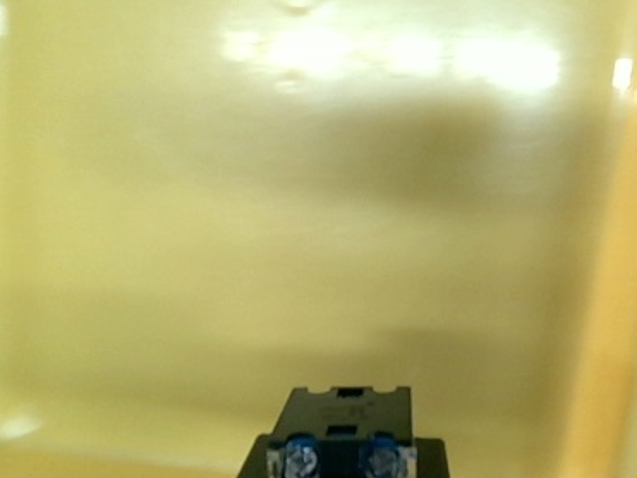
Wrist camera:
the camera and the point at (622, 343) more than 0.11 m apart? yes
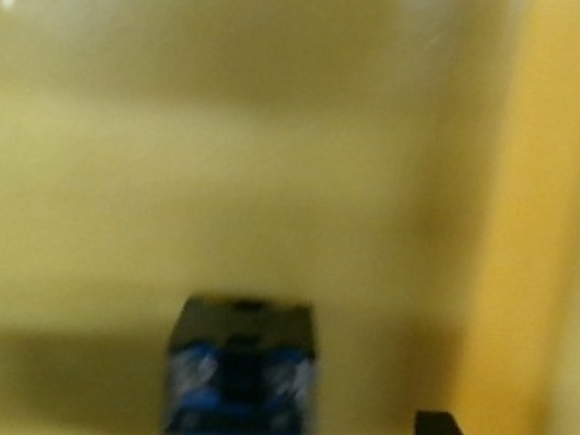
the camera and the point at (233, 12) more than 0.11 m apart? yes
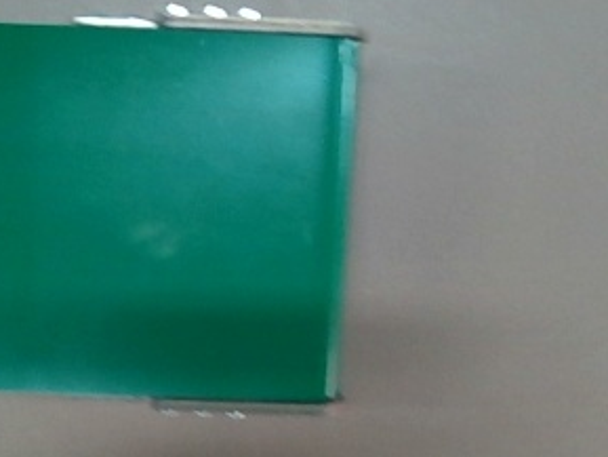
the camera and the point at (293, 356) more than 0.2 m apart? yes
